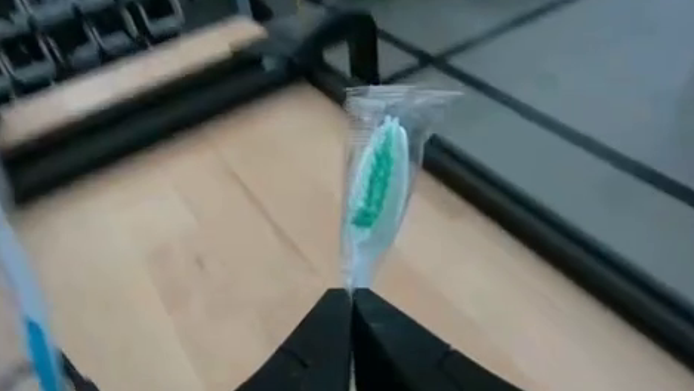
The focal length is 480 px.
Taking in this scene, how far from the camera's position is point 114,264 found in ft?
1.03

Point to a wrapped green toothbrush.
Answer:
[375, 178]

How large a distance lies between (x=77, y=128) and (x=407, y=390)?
0.43 meters

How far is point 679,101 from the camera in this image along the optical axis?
1.81m

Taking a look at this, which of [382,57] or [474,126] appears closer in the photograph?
[474,126]

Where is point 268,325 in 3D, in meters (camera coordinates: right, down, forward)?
(-0.047, 0.076, 0.274)

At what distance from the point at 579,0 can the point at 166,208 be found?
258.9 centimetres

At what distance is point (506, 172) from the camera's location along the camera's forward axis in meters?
1.60

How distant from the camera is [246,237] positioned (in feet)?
1.06

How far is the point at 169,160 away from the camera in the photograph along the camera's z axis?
394mm

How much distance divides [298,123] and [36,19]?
167.6cm

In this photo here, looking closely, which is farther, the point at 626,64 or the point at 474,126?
the point at 626,64

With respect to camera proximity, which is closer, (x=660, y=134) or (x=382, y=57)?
(x=660, y=134)

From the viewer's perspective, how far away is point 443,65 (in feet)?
6.91

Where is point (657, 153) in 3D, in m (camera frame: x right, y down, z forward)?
(0.986, -0.131, 1.623)

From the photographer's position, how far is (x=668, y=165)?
62.25 inches

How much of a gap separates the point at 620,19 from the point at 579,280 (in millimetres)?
2388

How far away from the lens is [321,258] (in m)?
0.31
